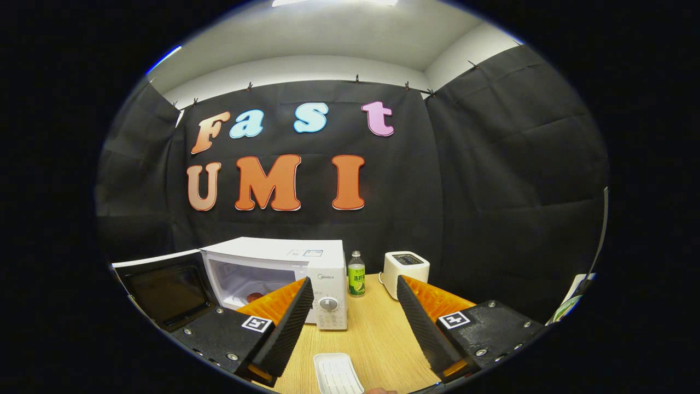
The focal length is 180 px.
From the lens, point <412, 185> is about 962 mm away.
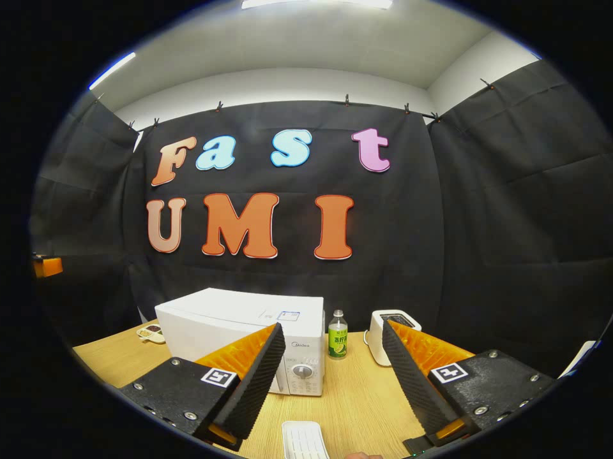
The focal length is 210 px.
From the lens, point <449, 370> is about 52 mm away.
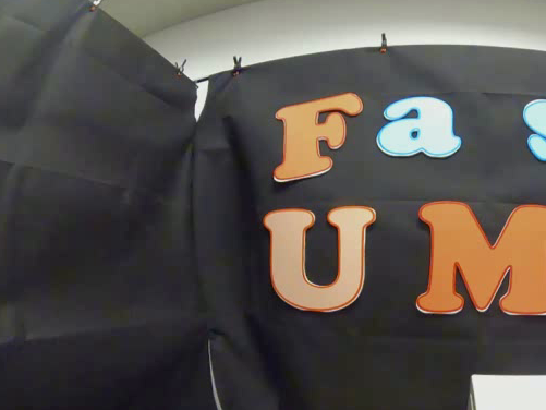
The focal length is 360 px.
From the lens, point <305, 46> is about 1244 mm away.
